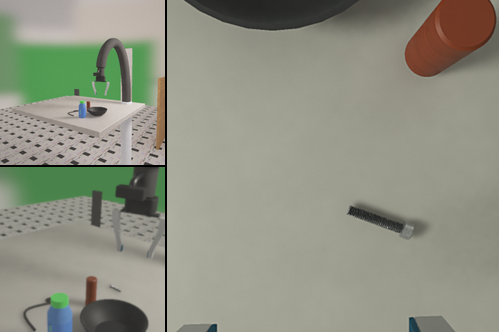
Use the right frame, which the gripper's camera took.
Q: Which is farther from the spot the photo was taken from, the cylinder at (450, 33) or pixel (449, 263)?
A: pixel (449, 263)
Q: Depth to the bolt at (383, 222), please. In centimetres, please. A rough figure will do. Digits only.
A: 24
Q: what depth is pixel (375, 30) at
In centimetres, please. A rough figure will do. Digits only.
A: 24
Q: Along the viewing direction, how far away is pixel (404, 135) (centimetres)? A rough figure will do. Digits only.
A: 24
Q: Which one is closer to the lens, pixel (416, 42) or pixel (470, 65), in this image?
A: pixel (416, 42)
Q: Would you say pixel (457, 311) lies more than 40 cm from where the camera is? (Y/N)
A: N
